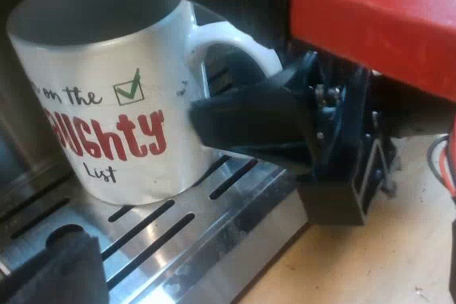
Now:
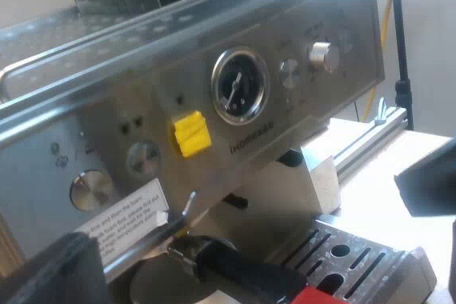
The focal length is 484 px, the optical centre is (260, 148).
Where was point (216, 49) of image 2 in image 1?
out of view
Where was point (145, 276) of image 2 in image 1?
[35, 4]
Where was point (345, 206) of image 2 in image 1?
hidden
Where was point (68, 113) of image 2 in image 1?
out of view
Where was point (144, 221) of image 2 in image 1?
out of view
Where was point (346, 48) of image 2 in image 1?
out of view
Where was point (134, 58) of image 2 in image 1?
out of view
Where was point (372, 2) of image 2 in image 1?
out of view
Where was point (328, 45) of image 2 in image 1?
out of view
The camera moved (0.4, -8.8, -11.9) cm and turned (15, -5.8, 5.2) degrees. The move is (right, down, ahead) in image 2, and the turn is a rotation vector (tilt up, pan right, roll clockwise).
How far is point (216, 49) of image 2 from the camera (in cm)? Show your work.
Same point in image 1: out of view, so can't triangulate
Estimated depth ~ 26.7 cm
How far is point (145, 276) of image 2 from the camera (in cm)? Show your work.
Same point in image 1: (35, 4)
Lens distortion: small
With the camera's turn undone = (35, 4) rotated by (-15, 5.8, -5.2) degrees = (93, 155)
Parallax in y = 155 - 276 = -121 px
Pixels from centre = 155 - 148 = 7 px
Depth = (focal length * move down - pixels from centre * move ahead) / parallax = (484 * (-8.8) - 7 * (-11.9)) / (-121) = (-4259.2 - (-83.3)) / (-121) = -4175.9 / (-121) = 34.5 cm
